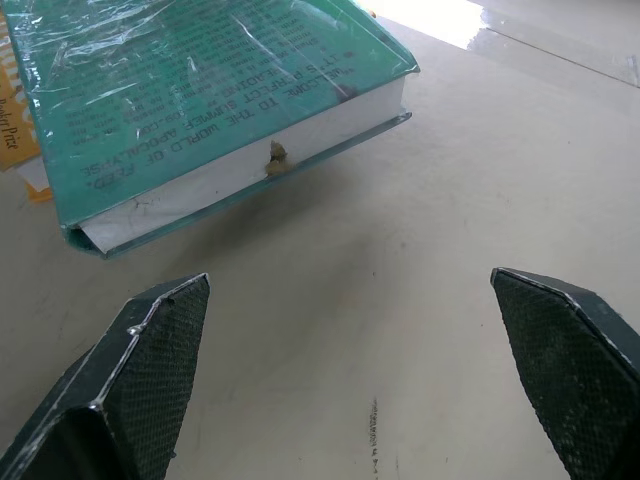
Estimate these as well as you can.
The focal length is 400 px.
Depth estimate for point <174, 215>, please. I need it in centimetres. Looks like 15.1 cm.
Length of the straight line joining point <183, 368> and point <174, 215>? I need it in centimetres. 8.2 cm or so.
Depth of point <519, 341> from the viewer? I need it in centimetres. Looks like 8.9 cm.
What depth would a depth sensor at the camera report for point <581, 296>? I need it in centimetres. 7.3 cm from the camera.
